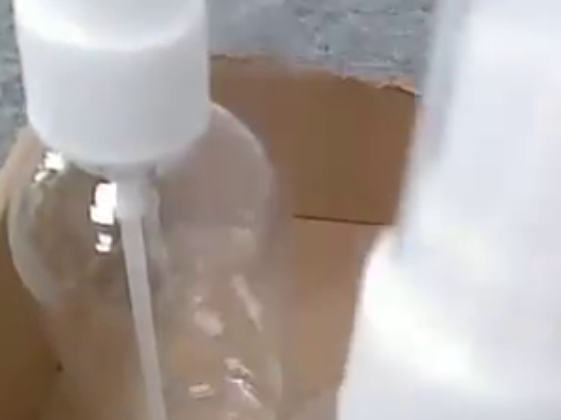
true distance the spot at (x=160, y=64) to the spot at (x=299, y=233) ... 13 cm
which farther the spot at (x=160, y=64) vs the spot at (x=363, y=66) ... The spot at (x=363, y=66)
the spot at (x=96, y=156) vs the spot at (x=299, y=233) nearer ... The spot at (x=96, y=156)
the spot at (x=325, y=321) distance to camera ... 21 cm
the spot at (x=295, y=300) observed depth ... 22 cm
